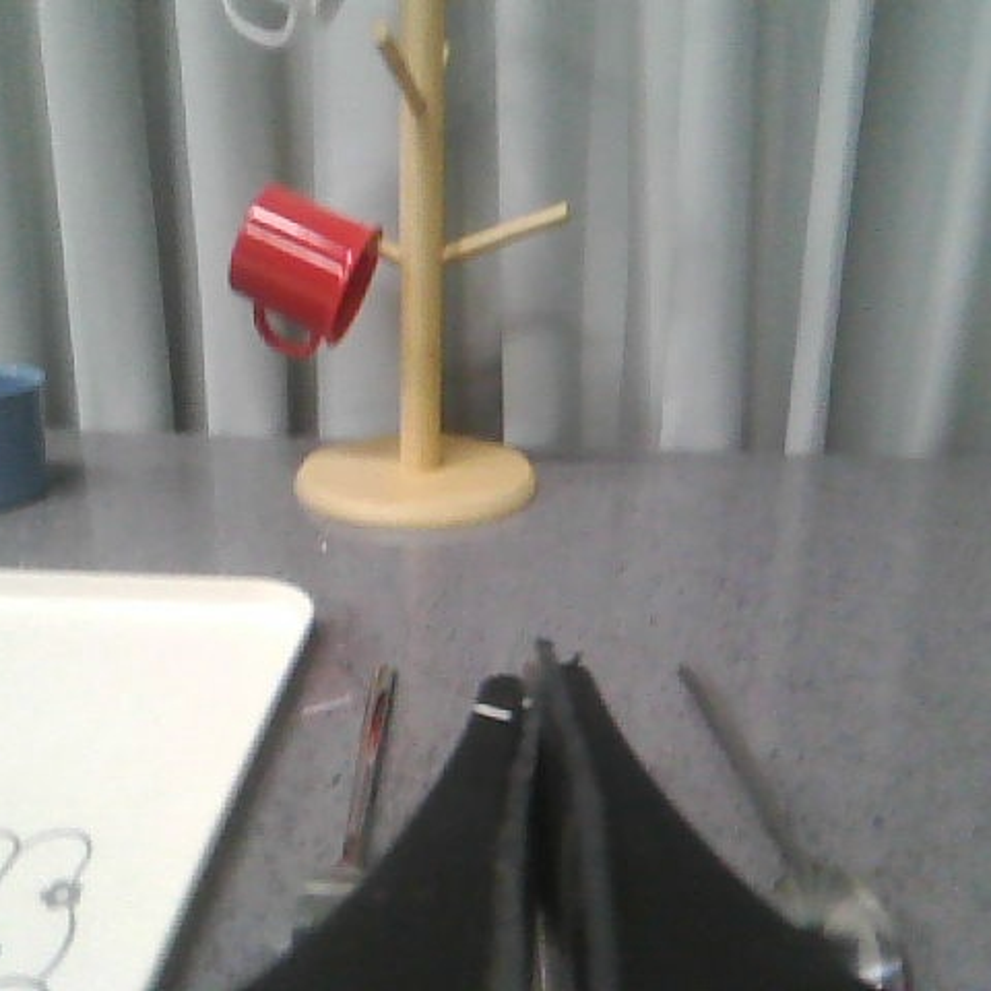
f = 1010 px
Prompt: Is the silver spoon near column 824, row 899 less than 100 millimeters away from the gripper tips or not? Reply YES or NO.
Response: NO.

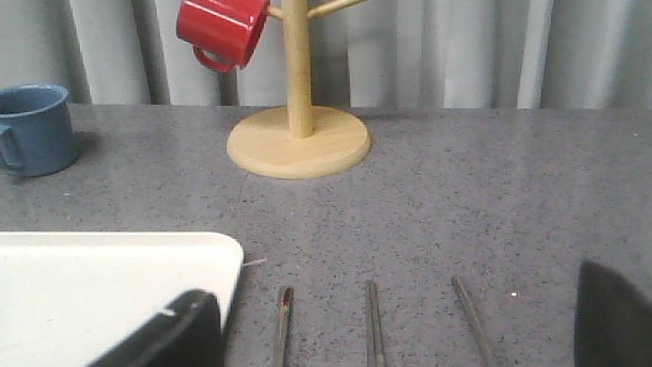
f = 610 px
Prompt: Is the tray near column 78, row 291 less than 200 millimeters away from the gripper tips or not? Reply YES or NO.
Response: NO.

